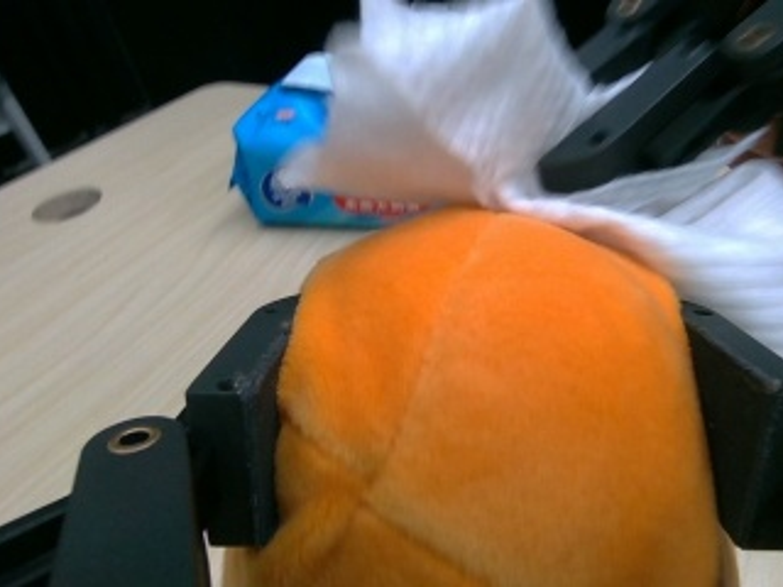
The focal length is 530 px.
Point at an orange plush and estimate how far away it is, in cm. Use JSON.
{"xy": [493, 446], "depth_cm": 6.5}
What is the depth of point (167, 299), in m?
0.310
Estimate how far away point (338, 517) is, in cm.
6.5
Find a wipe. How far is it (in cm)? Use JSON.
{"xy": [463, 89], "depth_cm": 8.7}
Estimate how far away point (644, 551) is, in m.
0.064
